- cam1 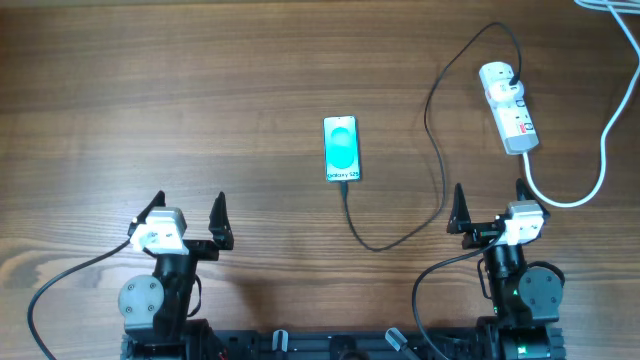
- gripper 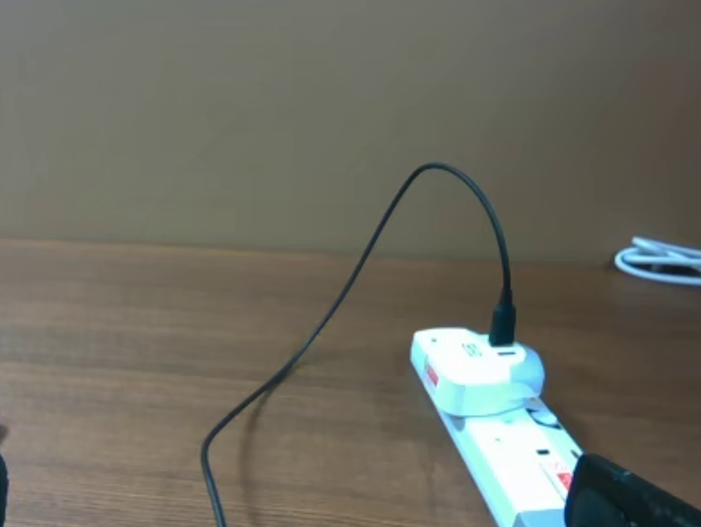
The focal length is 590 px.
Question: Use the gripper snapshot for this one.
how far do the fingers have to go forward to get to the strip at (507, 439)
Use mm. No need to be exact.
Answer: 196 mm

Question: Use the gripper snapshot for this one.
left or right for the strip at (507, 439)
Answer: right

